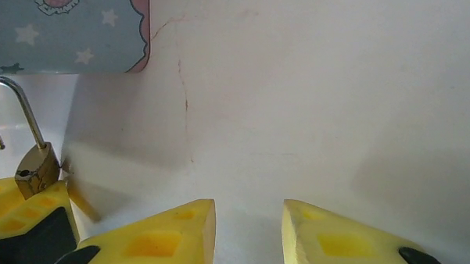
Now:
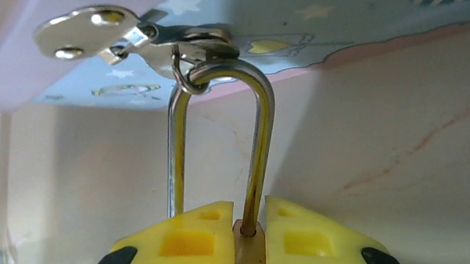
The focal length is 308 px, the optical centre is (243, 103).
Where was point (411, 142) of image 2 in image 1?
[152, 35]
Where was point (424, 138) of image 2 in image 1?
[157, 33]
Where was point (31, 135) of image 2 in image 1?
out of view
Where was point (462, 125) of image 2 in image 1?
[169, 27]
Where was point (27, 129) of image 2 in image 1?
out of view
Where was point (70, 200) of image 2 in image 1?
out of view
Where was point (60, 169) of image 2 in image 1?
out of view
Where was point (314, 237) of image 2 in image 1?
moved
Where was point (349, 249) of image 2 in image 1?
on the gripper
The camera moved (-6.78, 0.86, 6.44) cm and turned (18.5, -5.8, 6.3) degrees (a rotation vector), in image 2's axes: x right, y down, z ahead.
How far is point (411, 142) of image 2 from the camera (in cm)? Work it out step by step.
Match in image 1: (152, 35)
Lens distortion: small
With the camera's turn undone = (152, 35) rotated by (-18.5, 5.8, -6.3) degrees = (185, 144)
Parallax in x = 185 − 411 = -226 px
Pixels from centre = 185 − 243 = -58 px
Depth = (focal length × move right − pixels from centre × move ahead) / parallax = (308 × (-6.78) − (-58) × 6.44) / (-226) = (-2088.24 − (-373.52)) / (-226) = -1714.72 / (-226) = 7.6 cm
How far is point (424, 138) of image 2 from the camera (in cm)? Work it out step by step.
Match in image 1: (157, 33)
Lens distortion: small
With the camera's turn undone = (157, 33) rotated by (-18.5, 5.8, -6.3) degrees = (190, 142)
Parallax in x = 190 − 424 = -234 px
Pixels from centre = 190 − 243 = -53 px
Depth = (focal length × move right − pixels from centre × move ahead) / parallax = (308 × (-6.78) − (-53) × 6.44) / (-234) = (-2088.24 − (-341.32)) / (-234) = -1746.92 / (-234) = 7.5 cm
